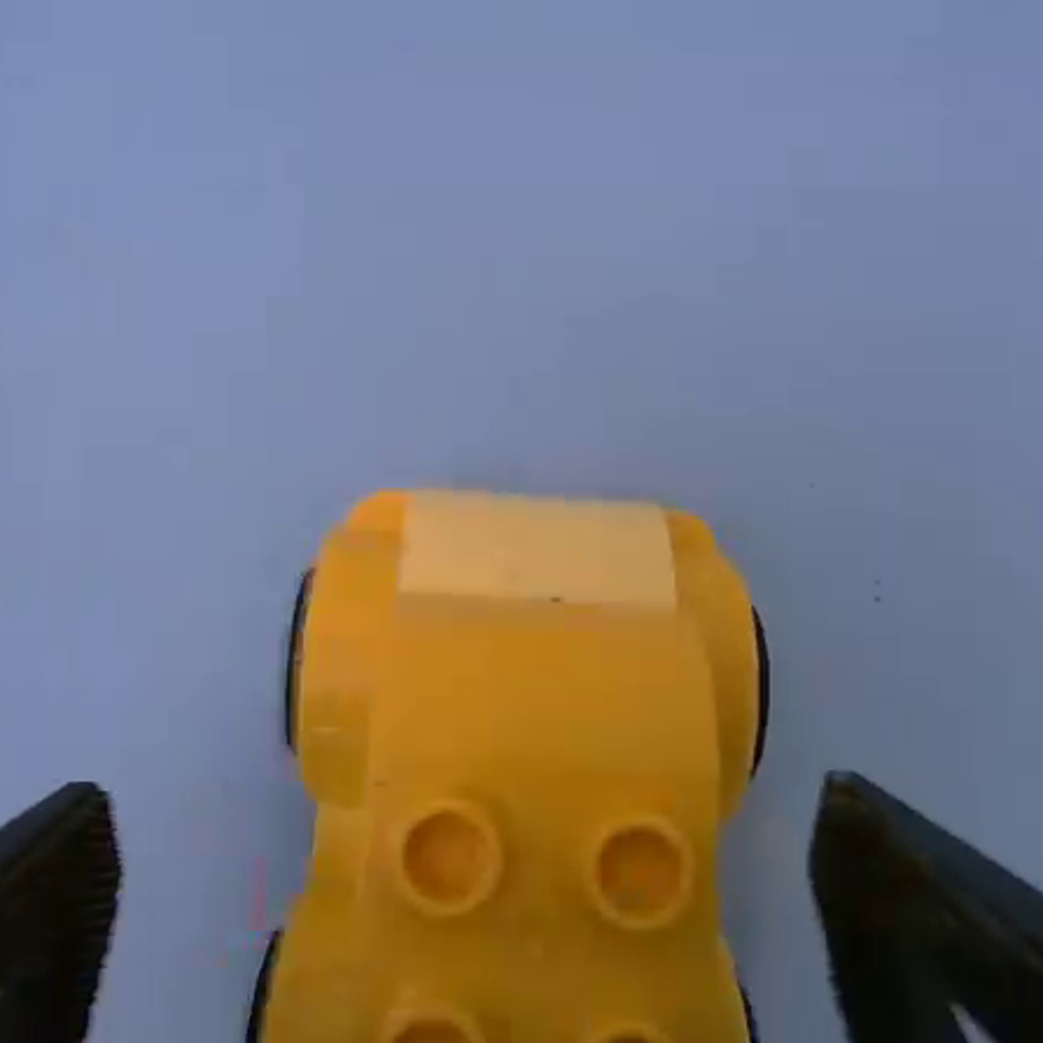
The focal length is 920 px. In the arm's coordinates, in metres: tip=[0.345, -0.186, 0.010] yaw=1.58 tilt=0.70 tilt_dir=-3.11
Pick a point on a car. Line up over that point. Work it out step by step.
Car: pixel (523, 696)
Going straight down, the gripper lands at: (462, 829)
Offset right in the image ~ 0.006 m
Offset up in the image ~ 0.013 m
Image right, in the arm's axes = (cos(yaw), sin(yaw)) = (cos(1.58), sin(1.58)) = (-0.009, 1.000)
Image up, in the arm's axes = (-sin(yaw), cos(yaw)) = (-1.000, -0.009)
Move = offset right * image right + offset up * image up = 0.006 * (-0.009, 1.000) + 0.013 * (-1.000, -0.009) = (-0.013, 0.006) m
New position = tip + move = (0.345, -0.186) + (-0.013, 0.006) = (0.332, -0.180) m
Length of the move = sqrt((-0.013)**2 + 0.006**2) = 0.014 m
Lined up before the move (within 0.02 m)? 0.014 < 0.02, so yes
